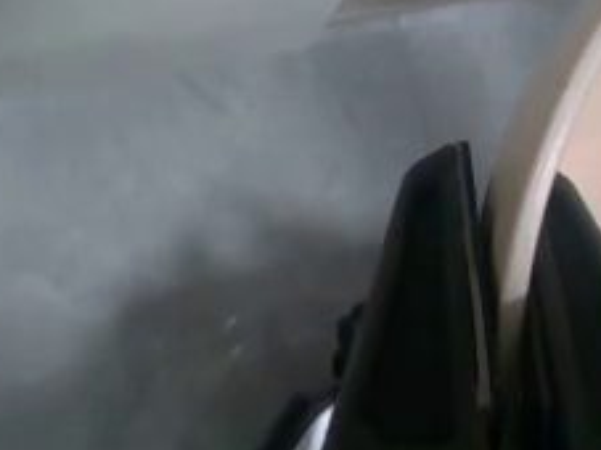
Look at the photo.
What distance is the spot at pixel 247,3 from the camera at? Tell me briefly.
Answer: The distance between the lens and the spot at pixel 247,3 is 564 millimeters.
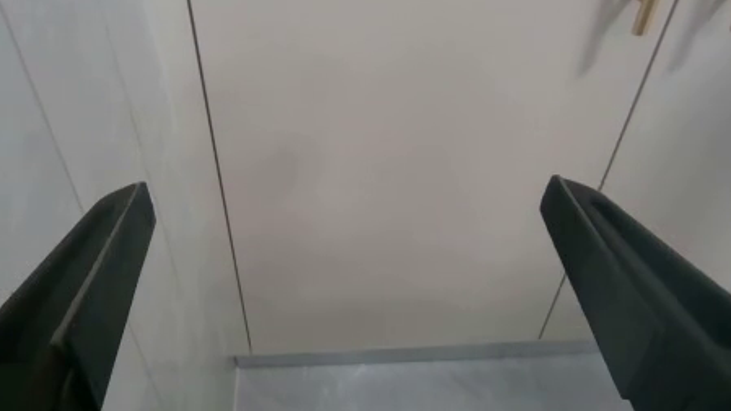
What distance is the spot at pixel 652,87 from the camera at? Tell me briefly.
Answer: The distance between the lens and the spot at pixel 652,87 is 513 millimeters.
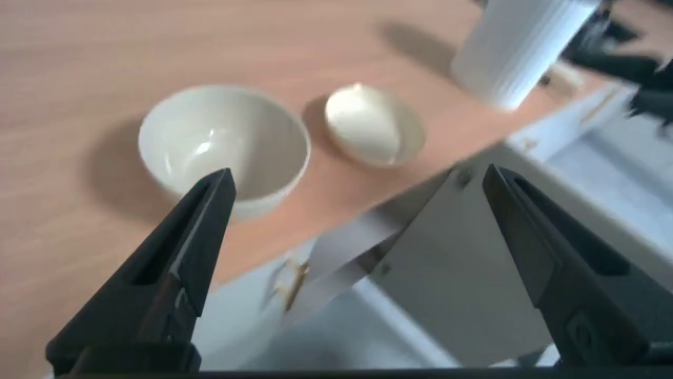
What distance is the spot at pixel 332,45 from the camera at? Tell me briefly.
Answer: The distance between the lens and the spot at pixel 332,45 is 560 millimeters.
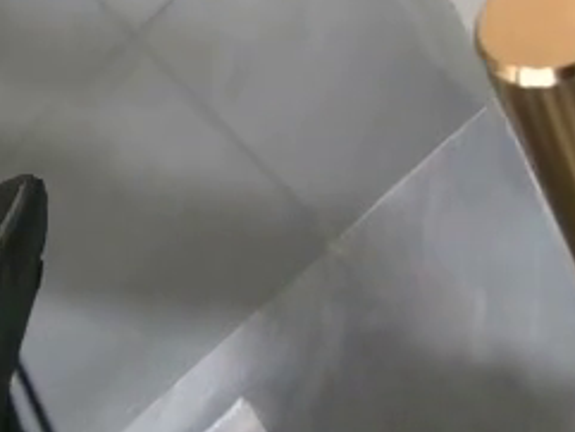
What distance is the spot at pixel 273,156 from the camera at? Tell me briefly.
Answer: The distance between the lens and the spot at pixel 273,156 is 752 millimeters.
